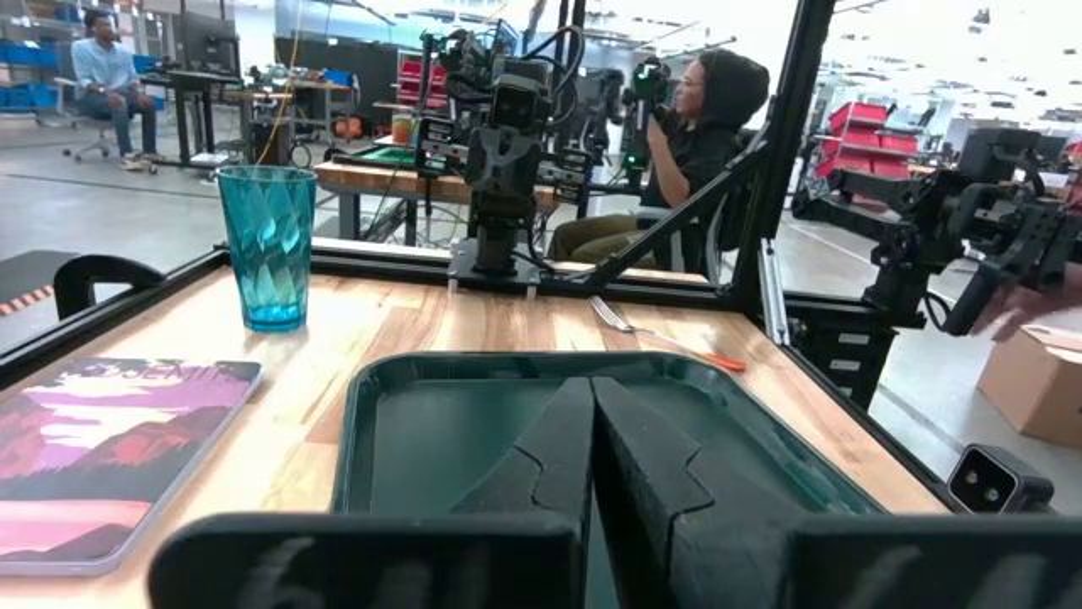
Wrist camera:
Whats the length of the cup at [267, 193]
(in cm)
16.9
Which is farther from the spot the photo was taken from, the cup at [267, 193] or the fork?
fork
How far are the cup at [267, 193] and the fork at [606, 313] from each other? (in cm)
42.0
